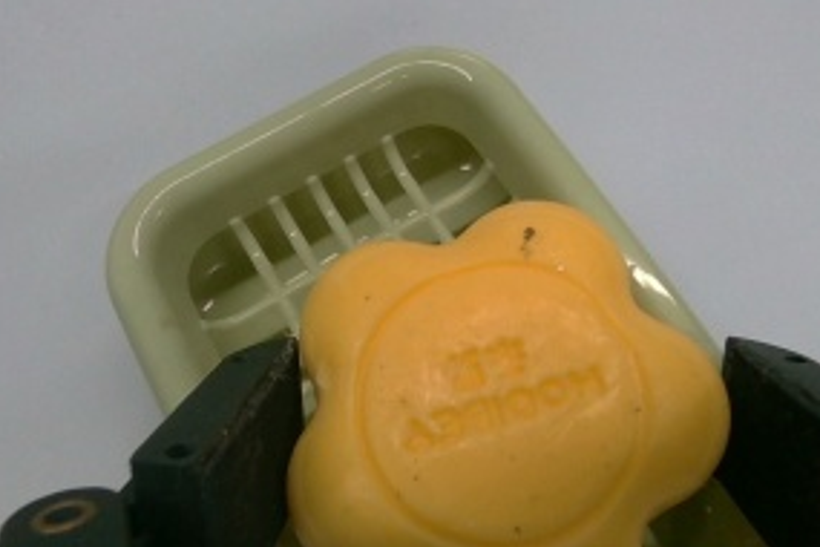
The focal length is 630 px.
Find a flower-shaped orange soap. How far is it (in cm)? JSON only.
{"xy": [516, 427], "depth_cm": 7.0}
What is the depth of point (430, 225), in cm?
13.0
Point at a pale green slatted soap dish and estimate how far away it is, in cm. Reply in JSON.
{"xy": [418, 145], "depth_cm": 13.3}
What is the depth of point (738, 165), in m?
0.15
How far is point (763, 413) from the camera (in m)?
0.08
